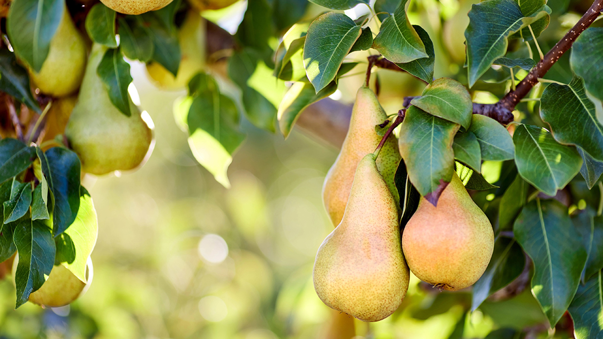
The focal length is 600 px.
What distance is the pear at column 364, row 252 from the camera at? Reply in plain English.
About 40.6 cm from the camera.

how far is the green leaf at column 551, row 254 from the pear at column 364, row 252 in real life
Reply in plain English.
I'd say 18.4 cm.

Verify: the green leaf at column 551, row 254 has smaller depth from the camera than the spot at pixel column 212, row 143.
Yes

